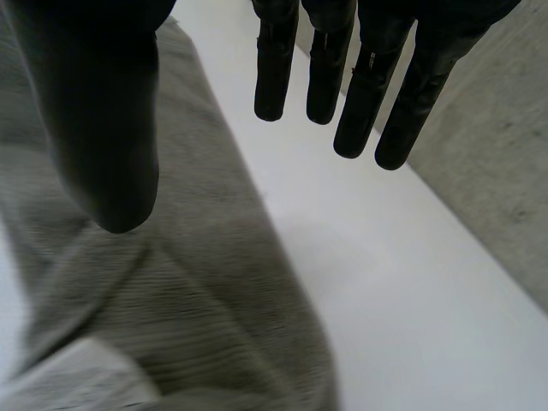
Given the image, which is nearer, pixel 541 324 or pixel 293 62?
pixel 541 324

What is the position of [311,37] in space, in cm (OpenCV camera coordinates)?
(8.9, -36.5, 74.0)

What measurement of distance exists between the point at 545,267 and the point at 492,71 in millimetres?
304

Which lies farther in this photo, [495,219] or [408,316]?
[495,219]

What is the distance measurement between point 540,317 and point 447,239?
0.170 meters

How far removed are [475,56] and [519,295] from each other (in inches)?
14.69

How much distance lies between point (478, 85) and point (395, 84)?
0.138 metres

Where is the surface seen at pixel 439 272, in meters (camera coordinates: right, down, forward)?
(0.225, 0.093, 0.447)

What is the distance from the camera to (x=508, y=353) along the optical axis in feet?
1.337

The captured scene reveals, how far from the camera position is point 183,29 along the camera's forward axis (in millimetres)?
549

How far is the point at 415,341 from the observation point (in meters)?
0.351

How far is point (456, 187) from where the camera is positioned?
568mm

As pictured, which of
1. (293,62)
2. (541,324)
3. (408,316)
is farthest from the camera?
(293,62)

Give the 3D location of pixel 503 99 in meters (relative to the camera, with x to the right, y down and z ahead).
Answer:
(0.350, -0.156, 0.504)

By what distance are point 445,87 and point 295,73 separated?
0.265m

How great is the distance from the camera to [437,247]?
48.1cm

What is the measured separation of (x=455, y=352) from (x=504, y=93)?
384mm

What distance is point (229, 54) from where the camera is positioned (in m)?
0.569

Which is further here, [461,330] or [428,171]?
[428,171]

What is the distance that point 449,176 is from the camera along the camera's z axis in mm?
575

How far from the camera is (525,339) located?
44.0 cm

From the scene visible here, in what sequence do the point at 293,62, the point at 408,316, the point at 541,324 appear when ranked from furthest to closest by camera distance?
1. the point at 293,62
2. the point at 541,324
3. the point at 408,316

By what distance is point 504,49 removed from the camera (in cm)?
49.4
